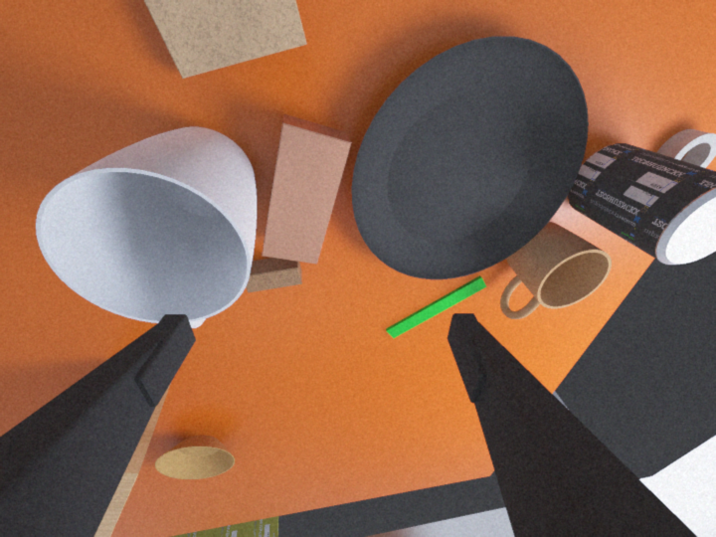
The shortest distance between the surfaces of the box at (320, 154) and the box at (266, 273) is 13 mm.
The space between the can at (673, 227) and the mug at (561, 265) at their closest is 17 mm.
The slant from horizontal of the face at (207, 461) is 46 deg.
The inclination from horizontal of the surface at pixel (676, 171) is 90 deg.
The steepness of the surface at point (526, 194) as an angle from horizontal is 23 deg.
